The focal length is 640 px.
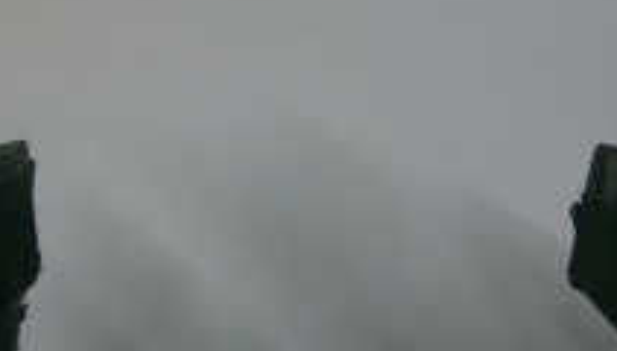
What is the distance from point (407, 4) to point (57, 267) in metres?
0.124

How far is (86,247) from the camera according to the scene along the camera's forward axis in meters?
0.143

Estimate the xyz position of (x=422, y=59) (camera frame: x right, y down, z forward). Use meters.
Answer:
(0.031, -0.032, 0.178)

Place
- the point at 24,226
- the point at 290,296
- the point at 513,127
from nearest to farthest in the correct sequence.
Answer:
the point at 24,226 < the point at 290,296 < the point at 513,127

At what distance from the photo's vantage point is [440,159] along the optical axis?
0.158m

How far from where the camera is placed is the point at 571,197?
0.151 metres

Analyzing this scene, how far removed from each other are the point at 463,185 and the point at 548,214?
1.9 centimetres

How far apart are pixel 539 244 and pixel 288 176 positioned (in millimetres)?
57

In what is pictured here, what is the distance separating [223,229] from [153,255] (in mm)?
17

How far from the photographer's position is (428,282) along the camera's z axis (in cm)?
13.9

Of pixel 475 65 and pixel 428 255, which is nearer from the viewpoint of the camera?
pixel 428 255

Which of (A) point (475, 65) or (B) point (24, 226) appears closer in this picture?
(B) point (24, 226)

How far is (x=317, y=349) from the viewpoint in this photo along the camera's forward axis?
130mm

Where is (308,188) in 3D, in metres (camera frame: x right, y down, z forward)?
(0.000, 0.003, 0.152)

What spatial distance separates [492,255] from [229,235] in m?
0.057

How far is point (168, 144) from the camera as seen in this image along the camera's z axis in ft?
0.526

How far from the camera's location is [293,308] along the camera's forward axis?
0.135m

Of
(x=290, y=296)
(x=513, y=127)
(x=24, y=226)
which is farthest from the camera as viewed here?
(x=513, y=127)

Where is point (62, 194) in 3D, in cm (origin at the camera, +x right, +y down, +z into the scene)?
(-6.0, 0.5, 15.1)

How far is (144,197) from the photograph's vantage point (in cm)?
15.1

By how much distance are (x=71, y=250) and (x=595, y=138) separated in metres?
0.127

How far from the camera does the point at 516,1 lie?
19.2cm
